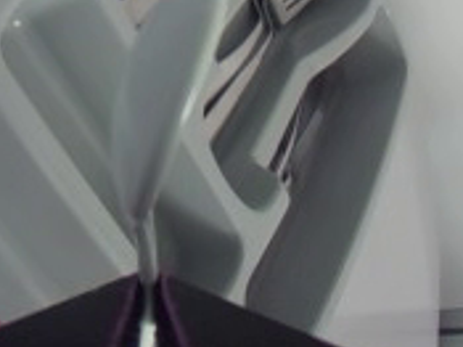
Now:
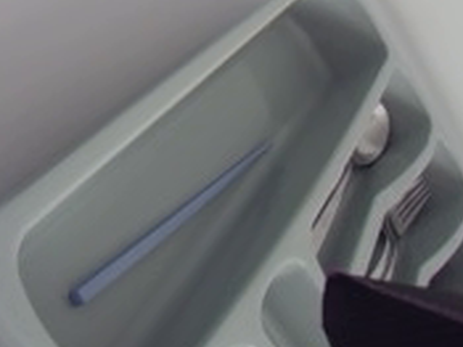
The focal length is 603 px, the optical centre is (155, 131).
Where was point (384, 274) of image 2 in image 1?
[247, 62]
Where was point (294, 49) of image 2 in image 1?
out of view
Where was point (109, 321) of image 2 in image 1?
out of view
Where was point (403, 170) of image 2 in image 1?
out of view
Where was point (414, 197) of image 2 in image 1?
out of view
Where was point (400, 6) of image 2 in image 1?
out of view
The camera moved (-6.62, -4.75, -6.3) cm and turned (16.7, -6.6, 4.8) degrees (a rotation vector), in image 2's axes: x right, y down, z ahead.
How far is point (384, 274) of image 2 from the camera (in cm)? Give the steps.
In image 1: (247, 62)
Lens distortion: too large to triangulate
Depth by eye ≈ 37.4 cm
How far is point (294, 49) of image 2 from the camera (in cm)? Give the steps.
In image 1: out of view, so can't triangulate
Depth by eye ≈ 43.3 cm
